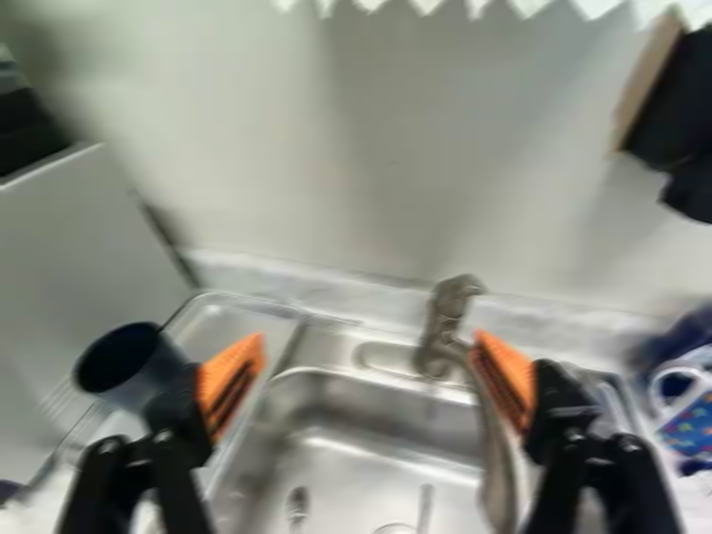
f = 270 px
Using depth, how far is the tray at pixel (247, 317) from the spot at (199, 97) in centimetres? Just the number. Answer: 37.3
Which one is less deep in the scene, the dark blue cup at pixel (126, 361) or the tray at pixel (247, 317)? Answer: dark blue cup
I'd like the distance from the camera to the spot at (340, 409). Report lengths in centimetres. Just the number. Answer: 51.8
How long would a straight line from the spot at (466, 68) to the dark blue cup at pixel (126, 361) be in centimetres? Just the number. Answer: 51.9
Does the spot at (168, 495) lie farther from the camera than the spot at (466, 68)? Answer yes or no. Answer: No.
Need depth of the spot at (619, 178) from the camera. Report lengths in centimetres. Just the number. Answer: 30.4
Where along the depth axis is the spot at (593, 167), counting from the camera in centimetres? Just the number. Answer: 30.2
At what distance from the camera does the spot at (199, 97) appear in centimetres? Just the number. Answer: 34.5
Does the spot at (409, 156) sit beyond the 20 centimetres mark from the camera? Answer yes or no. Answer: Yes.
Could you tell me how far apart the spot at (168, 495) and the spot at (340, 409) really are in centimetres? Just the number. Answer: 47.3
